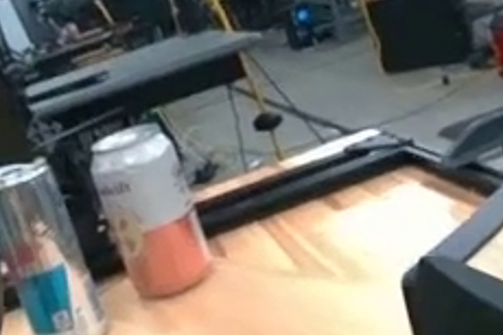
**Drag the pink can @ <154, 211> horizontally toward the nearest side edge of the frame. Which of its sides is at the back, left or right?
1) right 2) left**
1

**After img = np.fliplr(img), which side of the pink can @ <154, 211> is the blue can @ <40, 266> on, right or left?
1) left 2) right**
2

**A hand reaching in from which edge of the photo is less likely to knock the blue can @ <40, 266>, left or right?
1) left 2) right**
2

